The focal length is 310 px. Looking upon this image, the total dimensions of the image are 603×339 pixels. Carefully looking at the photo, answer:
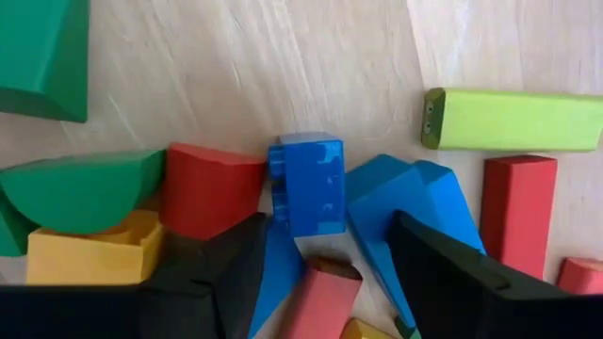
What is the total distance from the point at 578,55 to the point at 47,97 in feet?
0.645

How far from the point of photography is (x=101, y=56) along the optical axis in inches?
4.06

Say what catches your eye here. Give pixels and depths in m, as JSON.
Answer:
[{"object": "red block", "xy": [209, 191], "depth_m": 0.095}, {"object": "blue studded block", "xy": [308, 184], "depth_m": 0.093}, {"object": "green half-round", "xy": [81, 188], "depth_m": 0.082}, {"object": "lime green bar", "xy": [513, 120], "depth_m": 0.116}, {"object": "red bar", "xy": [518, 212], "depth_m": 0.127}, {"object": "blue wedge", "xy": [405, 203], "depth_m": 0.104}]

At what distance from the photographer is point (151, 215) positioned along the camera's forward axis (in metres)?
0.106

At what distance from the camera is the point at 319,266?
4.78 inches

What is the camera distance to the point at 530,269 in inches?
5.30

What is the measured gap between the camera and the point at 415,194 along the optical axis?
104 mm

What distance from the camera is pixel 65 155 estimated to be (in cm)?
10.8

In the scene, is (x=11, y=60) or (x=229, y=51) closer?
(x=11, y=60)

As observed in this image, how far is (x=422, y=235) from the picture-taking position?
8.4 cm

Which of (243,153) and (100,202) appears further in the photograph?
(243,153)

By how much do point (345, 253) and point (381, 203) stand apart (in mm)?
39

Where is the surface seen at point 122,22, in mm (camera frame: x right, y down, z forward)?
(-60, -50, 102)

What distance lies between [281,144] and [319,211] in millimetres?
24

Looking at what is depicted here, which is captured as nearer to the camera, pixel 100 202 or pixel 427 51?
pixel 100 202

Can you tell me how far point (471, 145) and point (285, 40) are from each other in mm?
82

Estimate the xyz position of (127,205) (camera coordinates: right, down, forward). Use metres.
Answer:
(-0.049, 0.010, 0.084)

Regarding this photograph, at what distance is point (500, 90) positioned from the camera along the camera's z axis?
12.7cm
